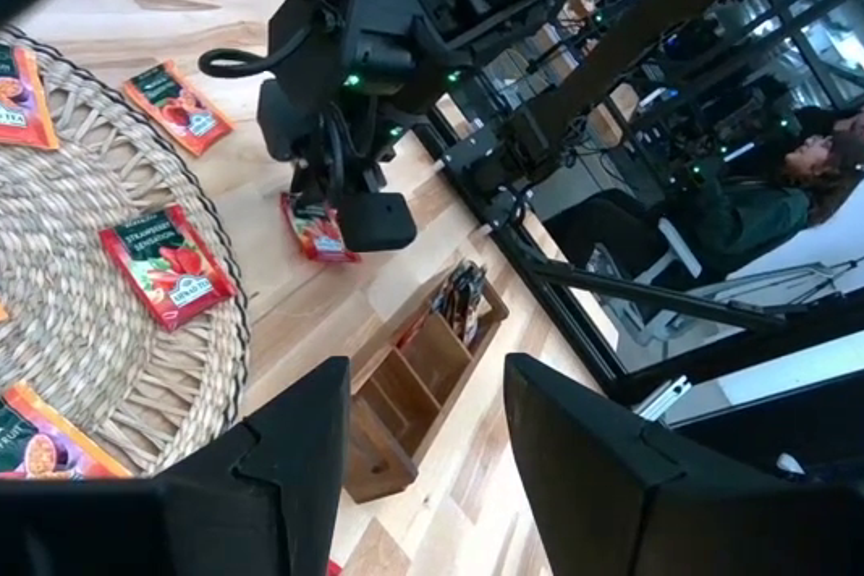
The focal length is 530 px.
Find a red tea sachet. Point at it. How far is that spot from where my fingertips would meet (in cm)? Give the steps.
Where the fingertips would meet: at (431, 381), depth: about 11.0 cm
Red tea sachet: at (159, 251), depth: about 34.1 cm
Forward = object depth - fingertip depth = 34.1 - 11.0 = 23.1 cm
Right of the fingertips: about -15.6 cm
Down from the fingertips: about -4.4 cm
Total distance = sqrt(forward^2 + right^2 + down^2) = sqrt(23.1^2 + (-15.6)^2 + (-4.4)^2) = 28.2 cm
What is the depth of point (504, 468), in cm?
51.6
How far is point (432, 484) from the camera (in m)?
0.440
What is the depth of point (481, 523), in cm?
45.9
